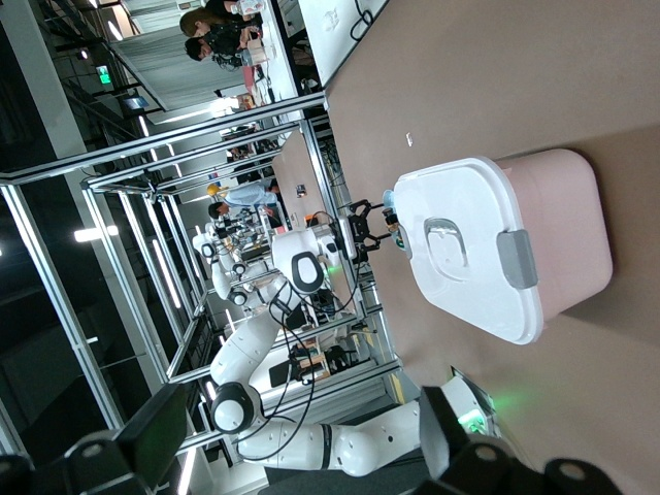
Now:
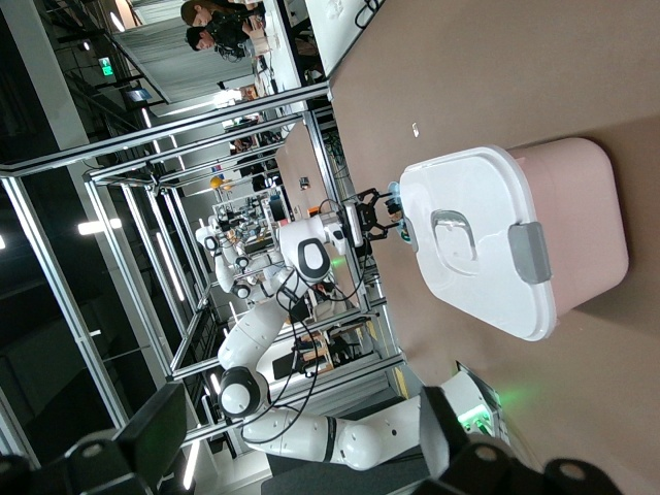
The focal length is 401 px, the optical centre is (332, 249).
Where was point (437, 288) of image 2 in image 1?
[431, 294]
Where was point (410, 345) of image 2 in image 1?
[406, 352]
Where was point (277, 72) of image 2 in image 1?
[274, 81]
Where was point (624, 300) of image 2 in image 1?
[610, 305]
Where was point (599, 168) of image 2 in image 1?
[583, 178]
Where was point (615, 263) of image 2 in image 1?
[599, 268]
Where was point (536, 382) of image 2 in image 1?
[529, 386]
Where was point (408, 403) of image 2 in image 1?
[404, 409]
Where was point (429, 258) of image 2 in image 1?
[423, 265]
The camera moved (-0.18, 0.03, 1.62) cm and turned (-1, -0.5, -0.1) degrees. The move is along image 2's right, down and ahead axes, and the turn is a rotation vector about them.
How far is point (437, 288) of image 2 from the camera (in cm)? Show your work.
In image 1: (431, 294)
Lens distortion: small
Corrected for the turn = (431, 294) rotated by (1, 0.5, 0.1) degrees = (434, 287)
Shift in x = 434 - 437 = -3 px, too small to triangulate
Estimated depth ~ 69.3 cm
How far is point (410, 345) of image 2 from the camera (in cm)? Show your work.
In image 1: (406, 352)
Lens distortion: small
Corrected for the turn = (406, 352) rotated by (1, 0.5, 0.1) degrees = (409, 345)
Shift in x = 409 - 410 = -1 px, too small to triangulate
Estimated depth ~ 154.9 cm
